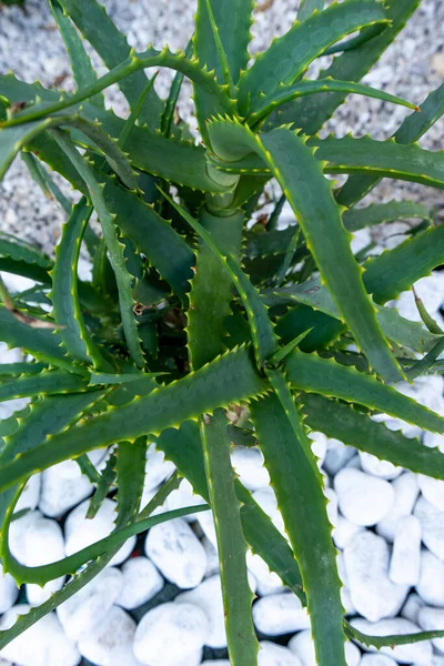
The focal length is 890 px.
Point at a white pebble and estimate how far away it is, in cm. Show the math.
Location: (372, 577)
Endpoints: (359, 533), (383, 616)
Size in pixels = sqrt((383 - 359)**2 + (616 - 533)**2) = 86 px
True size ~ 6.9 cm
Distance from the camera = focal length * true size / size in pixels = 890 * 6.9 / 86 = 71.4 cm
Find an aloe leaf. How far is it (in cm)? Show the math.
Location: (304, 524)
Endpoints: (269, 395), (342, 664)
Size in pixels = sqrt((342 - 269)**2 + (664 - 395)**2) = 279 px
True size ~ 15.6 cm
Distance from the camera = focal length * true size / size in pixels = 890 * 15.6 / 279 = 49.8 cm
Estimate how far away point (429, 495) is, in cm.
74.3
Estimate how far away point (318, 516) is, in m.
0.50
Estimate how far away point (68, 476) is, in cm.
72.8
